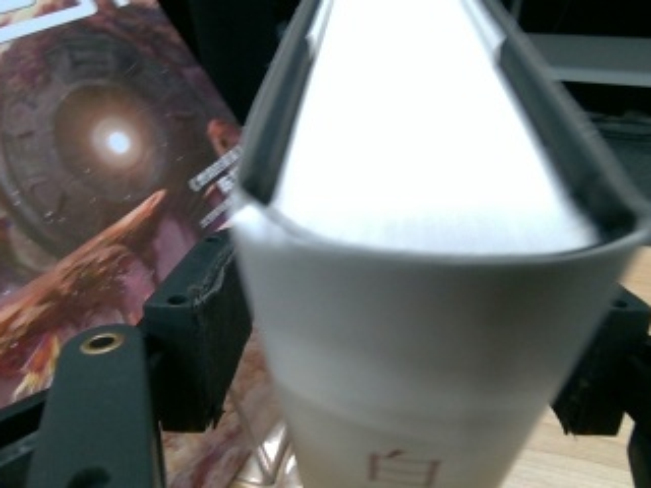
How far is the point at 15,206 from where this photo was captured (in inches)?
6.41

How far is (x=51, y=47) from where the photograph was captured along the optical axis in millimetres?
176

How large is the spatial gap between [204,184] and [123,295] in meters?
0.065

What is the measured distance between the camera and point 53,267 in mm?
170

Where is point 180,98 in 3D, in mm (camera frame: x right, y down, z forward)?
(-70, -71, 216)

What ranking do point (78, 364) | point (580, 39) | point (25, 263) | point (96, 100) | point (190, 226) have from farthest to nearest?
point (580, 39) → point (190, 226) → point (96, 100) → point (25, 263) → point (78, 364)

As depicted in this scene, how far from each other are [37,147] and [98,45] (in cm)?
5.4

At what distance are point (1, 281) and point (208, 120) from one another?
115 millimetres

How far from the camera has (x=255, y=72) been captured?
139.5 centimetres

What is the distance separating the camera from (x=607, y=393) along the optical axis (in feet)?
0.244

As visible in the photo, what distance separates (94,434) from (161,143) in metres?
0.176

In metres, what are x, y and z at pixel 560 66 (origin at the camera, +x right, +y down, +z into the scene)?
(0.790, -0.598, 1.452)

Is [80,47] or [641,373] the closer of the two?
[641,373]

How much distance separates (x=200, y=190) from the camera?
8.54 inches

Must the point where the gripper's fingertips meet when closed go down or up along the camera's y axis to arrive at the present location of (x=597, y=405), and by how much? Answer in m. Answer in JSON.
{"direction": "down", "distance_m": 0.022}

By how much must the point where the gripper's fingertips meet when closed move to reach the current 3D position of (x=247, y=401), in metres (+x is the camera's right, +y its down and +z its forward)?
(-0.053, 0.076, 0.120)

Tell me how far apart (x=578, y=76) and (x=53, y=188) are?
1.680 m

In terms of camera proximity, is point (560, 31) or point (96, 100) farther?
point (560, 31)

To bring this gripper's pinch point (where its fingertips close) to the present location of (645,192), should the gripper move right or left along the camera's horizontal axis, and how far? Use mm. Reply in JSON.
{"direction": "right", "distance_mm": 1017}

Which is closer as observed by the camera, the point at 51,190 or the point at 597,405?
the point at 597,405

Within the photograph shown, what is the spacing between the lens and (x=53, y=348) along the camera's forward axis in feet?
0.556

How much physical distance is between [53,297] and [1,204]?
0.038 m

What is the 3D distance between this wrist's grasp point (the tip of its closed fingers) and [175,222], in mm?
125

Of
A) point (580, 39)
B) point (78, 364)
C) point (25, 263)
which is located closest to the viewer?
point (78, 364)

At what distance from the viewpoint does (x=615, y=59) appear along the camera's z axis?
1.384m

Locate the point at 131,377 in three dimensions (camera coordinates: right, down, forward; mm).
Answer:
(-26, 18, 60)

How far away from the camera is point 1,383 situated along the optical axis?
0.158 meters
